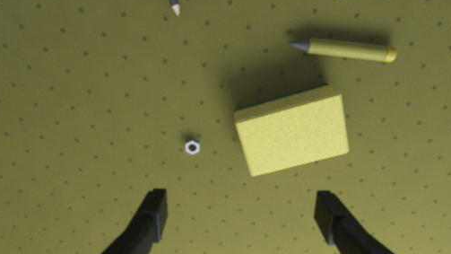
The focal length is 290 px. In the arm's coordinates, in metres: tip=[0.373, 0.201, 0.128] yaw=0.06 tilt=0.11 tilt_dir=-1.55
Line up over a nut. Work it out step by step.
Nut: pixel (190, 149)
Spot straight below the gripper: (232, 105)
Offset right in the image ≈ -0.040 m
Offset up in the image ≈ -0.045 m
Image right, in the arm's axes = (cos(yaw), sin(yaw)) = (cos(0.06), sin(0.06)) = (0.998, 0.060)
Image up, in the arm's axes = (-sin(yaw), cos(yaw)) = (-0.060, 0.998)
Move = offset right * image right + offset up * image up = -0.040 * (0.998, 0.060) + (-0.045) * (-0.060, 0.998) = (-0.037, -0.047) m
Goal = tip + move = (0.373, 0.201) + (-0.037, -0.047) = (0.336, 0.154) m
Distance to move = sqrt((-0.037)^2 + (-0.047)^2) = 0.060 m
Lined up already (within 0.02 m)? 0.060 >= 0.02, so no
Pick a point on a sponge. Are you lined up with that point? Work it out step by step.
Sponge: pixel (292, 129)
Spot straight below the gripper: (232, 105)
Offset right in the image ≈ 0.050 m
Offset up in the image ≈ -0.010 m
Image right, in the arm's axes = (cos(yaw), sin(yaw)) = (cos(0.06), sin(0.06)) = (0.998, 0.060)
Image up, in the arm's axes = (-sin(yaw), cos(yaw)) = (-0.060, 0.998)
Move = offset right * image right + offset up * image up = 0.050 * (0.998, 0.060) + (-0.010) * (-0.060, 0.998) = (0.051, -0.007) m
Goal = tip + move = (0.373, 0.201) + (0.051, -0.007) = (0.424, 0.194) m
Distance to move = sqrt(0.051^2 + (-0.007)^2) = 0.051 m
Lined up (within 0.02 m)? 0.051 >= 0.02, so no
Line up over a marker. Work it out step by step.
Marker: pixel (346, 48)
Spot straight below the gripper: (232, 105)
Offset right in the image ≈ 0.090 m
Offset up in the image ≈ 0.053 m
Image right, in the arm's axes = (cos(yaw), sin(yaw)) = (cos(0.06), sin(0.06)) = (0.998, 0.060)
Image up, in the arm's axes = (-sin(yaw), cos(yaw)) = (-0.060, 0.998)
Move = offset right * image right + offset up * image up = 0.090 * (0.998, 0.060) + 0.053 * (-0.060, 0.998) = (0.087, 0.058) m
Goal = tip + move = (0.373, 0.201) + (0.087, 0.058) = (0.460, 0.259) m
Distance to move = sqrt(0.087^2 + 0.058^2) = 0.105 m
Lined up already (within 0.02 m)? 0.105 >= 0.02, so no
